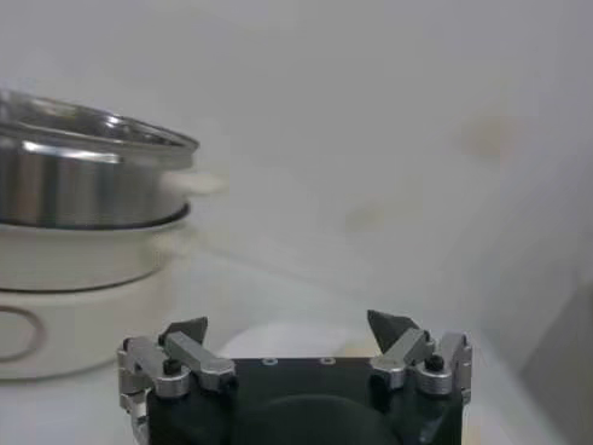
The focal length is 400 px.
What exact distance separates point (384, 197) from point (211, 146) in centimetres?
30.4

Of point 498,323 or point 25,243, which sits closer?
point 25,243

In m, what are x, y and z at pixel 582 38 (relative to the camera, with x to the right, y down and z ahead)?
(0.408, -0.263, 0.597)

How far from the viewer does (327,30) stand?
2.072 feet

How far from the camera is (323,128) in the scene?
2.150 feet

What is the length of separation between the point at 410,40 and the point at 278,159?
0.270 m

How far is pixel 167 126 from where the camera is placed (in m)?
0.696

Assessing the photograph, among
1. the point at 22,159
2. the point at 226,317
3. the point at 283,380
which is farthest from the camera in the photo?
the point at 226,317

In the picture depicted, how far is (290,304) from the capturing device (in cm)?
70.4

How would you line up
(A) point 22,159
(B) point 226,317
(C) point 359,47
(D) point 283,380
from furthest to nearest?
1. (C) point 359,47
2. (B) point 226,317
3. (A) point 22,159
4. (D) point 283,380

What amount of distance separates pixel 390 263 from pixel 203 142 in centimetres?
38.1

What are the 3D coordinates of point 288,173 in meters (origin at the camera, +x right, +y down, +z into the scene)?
(-0.016, -0.082, 0.674)

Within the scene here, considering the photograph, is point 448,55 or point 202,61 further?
point 202,61

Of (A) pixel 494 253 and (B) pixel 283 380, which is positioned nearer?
(B) pixel 283 380

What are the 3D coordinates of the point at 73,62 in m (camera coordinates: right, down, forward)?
(-0.407, -0.291, 0.700)

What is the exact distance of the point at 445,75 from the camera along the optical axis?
2.043ft

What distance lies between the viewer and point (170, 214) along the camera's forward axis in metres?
0.363

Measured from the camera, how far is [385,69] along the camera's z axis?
0.629 m

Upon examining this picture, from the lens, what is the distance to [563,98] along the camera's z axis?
61.3cm

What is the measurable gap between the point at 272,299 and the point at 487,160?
41.4 centimetres

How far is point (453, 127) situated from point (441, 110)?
32 millimetres

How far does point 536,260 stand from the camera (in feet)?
2.161

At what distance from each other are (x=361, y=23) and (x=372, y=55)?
1.98 inches
